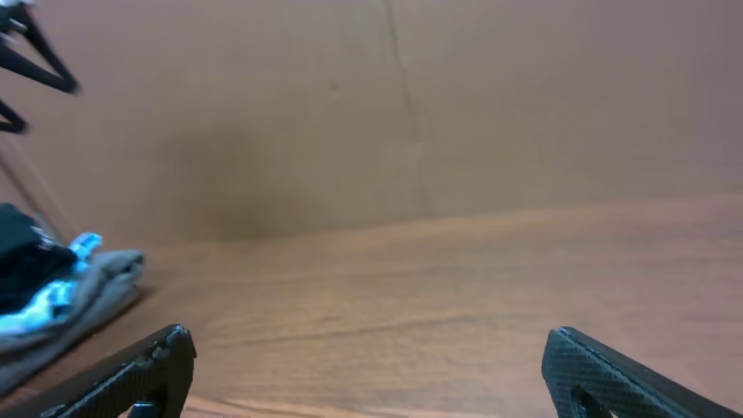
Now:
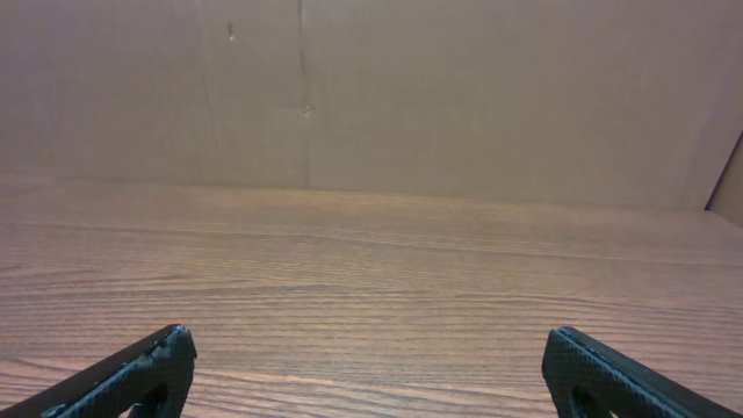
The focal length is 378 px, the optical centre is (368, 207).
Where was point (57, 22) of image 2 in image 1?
[209, 118]
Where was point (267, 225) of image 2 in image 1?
[399, 261]
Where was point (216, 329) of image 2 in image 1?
[375, 368]
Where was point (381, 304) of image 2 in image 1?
[532, 332]
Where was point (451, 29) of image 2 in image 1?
[553, 32]
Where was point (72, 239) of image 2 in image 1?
[241, 294]
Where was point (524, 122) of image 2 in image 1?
[661, 107]
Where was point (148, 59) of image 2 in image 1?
[276, 131]
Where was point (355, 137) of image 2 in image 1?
[469, 161]
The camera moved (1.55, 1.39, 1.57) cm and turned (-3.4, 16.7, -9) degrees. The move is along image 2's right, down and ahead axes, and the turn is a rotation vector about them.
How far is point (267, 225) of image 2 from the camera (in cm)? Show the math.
Match in image 1: (399, 261)
Lens distortion: small
With the camera's turn undone = (399, 261) rotated by (3.4, -16.7, 9) degrees = (281, 235)
Parallax in x = 281 − 267 = 14 px
Pixels from centre = 281 − 368 = -87 px
Depth = (focal length × move right − pixels from centre × move ahead) ÷ parallax = (378 × 1.55 − (-87) × 1.57) ÷ 14 = (585.9 − (-136.59)) ÷ 14 = 722.49 ÷ 14 = 51.6 cm
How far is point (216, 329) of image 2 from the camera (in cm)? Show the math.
Match in image 1: (375, 368)
Lens distortion: small
With the camera's turn undone = (375, 368) rotated by (3.4, -16.7, 9) degrees = (239, 339)
Parallax in x = 239 − 216 = 23 px
Pixels from centre = 239 − 368 = -129 px
Depth = (focal length × move right − pixels from centre × move ahead) ÷ parallax = (378 × 1.55 − (-129) × 1.57) ÷ 23 = (585.9 − (-202.53)) ÷ 23 = 788.43 ÷ 23 = 34.3 cm
